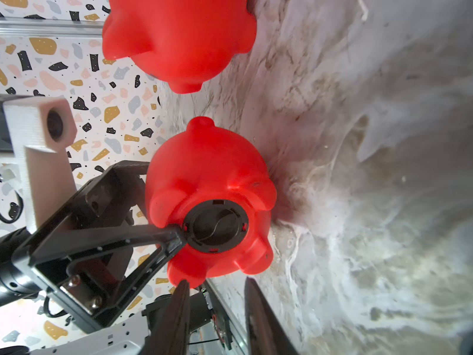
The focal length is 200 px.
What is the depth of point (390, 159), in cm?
9.0
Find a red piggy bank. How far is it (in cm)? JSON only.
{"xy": [182, 38], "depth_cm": 12.7}
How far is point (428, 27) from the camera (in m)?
0.072
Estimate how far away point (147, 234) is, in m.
0.118
